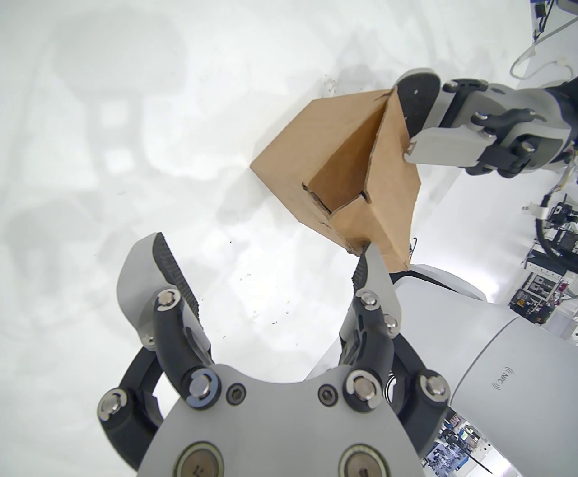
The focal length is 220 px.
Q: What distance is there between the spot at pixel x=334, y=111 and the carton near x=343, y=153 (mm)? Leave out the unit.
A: 49
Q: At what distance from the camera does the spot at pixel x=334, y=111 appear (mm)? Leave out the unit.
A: 144
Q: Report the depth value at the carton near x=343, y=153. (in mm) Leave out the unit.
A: 117
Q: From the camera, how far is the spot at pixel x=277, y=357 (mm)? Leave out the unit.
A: 317
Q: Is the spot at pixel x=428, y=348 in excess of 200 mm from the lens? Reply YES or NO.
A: YES
